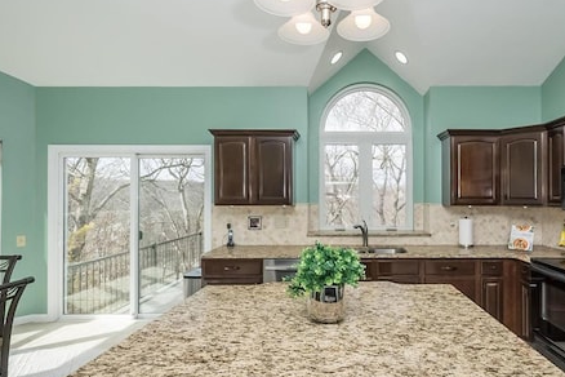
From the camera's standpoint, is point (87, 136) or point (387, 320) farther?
point (87, 136)

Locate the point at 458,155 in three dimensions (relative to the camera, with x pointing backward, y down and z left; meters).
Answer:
(-4.03, -0.37, -1.98)

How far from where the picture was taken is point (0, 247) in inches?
181

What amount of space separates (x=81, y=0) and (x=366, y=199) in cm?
358

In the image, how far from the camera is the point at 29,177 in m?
4.90

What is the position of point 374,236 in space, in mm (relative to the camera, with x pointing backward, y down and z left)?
(-4487, 597, -1147)

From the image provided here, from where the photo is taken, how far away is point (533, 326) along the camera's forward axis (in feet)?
10.0

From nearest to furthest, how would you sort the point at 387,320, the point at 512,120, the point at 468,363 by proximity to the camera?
the point at 468,363
the point at 387,320
the point at 512,120

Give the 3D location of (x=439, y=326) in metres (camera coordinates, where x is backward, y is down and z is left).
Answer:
(-1.49, 0.58, -0.66)

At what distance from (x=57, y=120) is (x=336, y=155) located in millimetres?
3430

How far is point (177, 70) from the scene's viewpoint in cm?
456

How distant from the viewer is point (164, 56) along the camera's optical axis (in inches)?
172

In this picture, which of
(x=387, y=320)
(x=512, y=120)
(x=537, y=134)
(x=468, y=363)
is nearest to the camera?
(x=468, y=363)

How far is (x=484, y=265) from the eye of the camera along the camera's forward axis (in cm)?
364

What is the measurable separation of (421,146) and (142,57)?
341cm

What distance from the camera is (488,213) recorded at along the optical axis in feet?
14.1

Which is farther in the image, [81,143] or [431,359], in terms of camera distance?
[81,143]

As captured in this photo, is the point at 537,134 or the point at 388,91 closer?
the point at 537,134

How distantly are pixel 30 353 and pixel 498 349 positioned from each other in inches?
170

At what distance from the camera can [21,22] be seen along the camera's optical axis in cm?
408

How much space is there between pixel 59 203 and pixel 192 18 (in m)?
2.84

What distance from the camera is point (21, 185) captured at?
4826 millimetres

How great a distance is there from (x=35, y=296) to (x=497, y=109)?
603 centimetres
